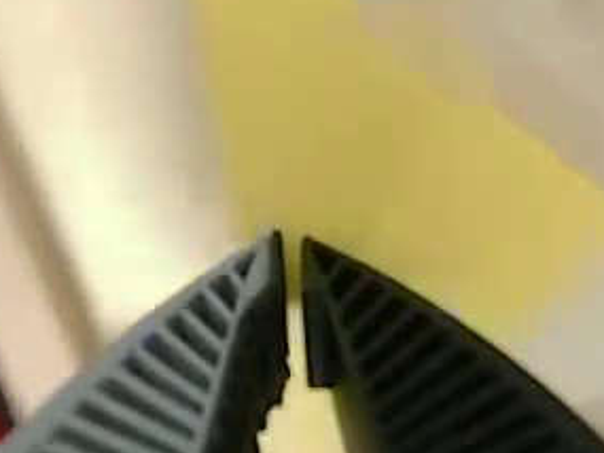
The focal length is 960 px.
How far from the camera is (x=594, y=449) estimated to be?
8.7 cm

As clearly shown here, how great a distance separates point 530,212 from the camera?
0.356ft

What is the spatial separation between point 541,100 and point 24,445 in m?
0.061

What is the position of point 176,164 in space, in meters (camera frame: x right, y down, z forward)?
(-0.014, -0.007, 0.109)

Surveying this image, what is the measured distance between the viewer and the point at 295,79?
4.04 inches

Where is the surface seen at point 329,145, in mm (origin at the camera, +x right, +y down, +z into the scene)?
(3, -9, 106)

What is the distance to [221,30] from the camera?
10.0cm

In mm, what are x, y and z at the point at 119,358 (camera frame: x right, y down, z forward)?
(-18, 13, 99)

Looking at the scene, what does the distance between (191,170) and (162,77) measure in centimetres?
1.1

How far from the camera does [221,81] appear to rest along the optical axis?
0.339 ft

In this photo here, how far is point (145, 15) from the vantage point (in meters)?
0.100

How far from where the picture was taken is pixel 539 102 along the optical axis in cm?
10.2

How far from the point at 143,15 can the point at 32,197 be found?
0.080ft

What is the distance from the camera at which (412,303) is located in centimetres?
10.1

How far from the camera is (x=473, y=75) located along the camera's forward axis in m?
0.101

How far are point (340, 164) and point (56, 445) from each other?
0.040 metres
